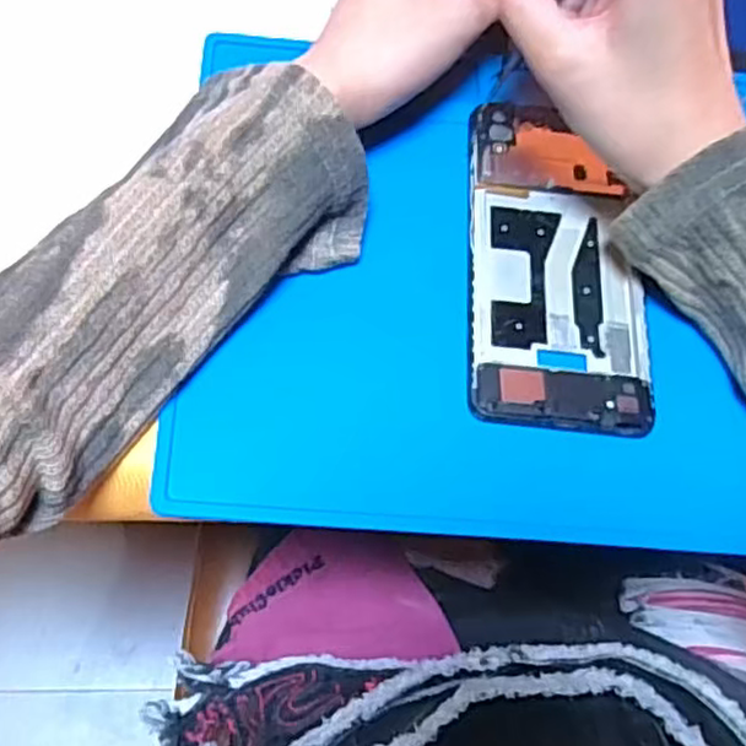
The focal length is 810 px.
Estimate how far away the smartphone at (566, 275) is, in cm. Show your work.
Edge pixels: (554, 112), (554, 429)
Physical size across the line of sight ≈ 13.1 cm
Size in pixels = 429 − 112 = 317 px
Depth = focal length × physical size / size in pixels = 810 × 13.1 / 317 = 33.5 cm
